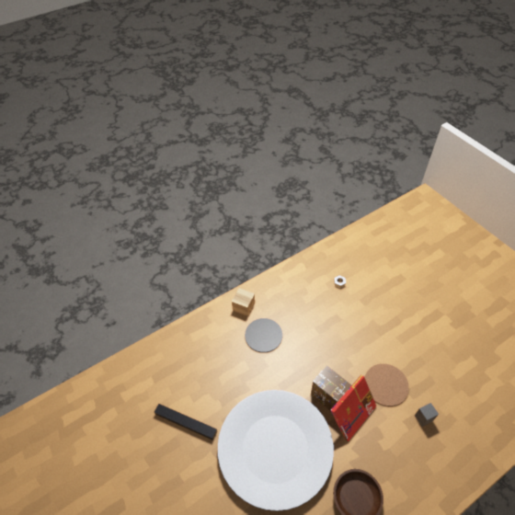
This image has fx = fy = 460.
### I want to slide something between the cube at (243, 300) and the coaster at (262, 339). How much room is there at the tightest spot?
2.0 centimetres

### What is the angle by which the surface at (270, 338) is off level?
0°

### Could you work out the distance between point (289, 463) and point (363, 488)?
14.4 centimetres

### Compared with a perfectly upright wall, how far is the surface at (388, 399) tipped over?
90°

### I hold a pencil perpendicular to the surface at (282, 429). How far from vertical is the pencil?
0°

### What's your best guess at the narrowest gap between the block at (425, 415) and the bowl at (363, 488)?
15.2 centimetres

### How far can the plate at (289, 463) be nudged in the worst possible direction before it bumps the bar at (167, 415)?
1.2 centimetres

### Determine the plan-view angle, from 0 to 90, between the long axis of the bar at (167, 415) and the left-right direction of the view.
23°

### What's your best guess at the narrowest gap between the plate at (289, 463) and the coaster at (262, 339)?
10.0 centimetres

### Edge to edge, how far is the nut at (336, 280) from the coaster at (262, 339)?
18.0 centimetres

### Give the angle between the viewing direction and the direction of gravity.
38°

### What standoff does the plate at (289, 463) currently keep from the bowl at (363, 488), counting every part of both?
1.6 centimetres

